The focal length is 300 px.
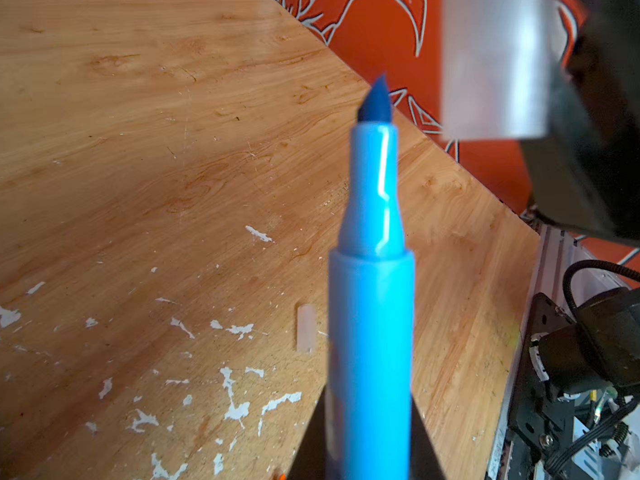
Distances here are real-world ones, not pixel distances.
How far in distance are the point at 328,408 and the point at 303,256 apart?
0.27m

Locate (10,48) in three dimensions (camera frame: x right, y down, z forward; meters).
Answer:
(-0.305, -0.179, 0.339)

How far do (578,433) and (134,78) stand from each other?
624 mm

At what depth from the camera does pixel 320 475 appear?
7.2 centimetres

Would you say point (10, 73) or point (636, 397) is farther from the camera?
point (10, 73)

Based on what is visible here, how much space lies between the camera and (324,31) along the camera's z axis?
646mm

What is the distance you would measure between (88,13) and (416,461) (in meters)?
0.54

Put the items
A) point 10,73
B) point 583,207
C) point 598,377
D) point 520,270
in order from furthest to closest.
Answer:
point 520,270 → point 10,73 → point 598,377 → point 583,207

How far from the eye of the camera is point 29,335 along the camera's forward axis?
8.96 inches

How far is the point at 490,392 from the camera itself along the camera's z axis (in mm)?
306

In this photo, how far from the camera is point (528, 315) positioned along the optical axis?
0.38 metres

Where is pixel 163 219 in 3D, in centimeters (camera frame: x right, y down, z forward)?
(-13.8, -1.8, 29.5)

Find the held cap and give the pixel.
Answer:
(495, 51)

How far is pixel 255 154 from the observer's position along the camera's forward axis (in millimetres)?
372

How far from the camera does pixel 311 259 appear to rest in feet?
1.06

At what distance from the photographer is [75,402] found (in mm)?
217

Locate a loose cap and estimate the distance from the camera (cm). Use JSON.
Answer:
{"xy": [306, 328], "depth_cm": 27.8}

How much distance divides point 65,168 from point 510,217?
0.58m

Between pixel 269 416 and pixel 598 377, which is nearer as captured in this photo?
pixel 269 416

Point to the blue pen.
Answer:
[371, 320]
